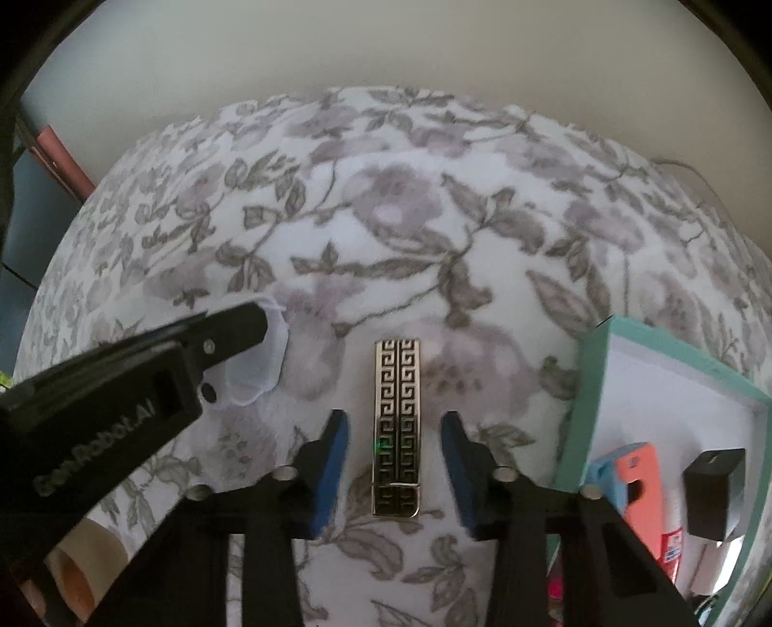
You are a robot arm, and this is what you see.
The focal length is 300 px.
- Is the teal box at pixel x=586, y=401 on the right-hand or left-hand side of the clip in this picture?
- Right.
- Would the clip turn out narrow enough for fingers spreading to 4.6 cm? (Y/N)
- Y.
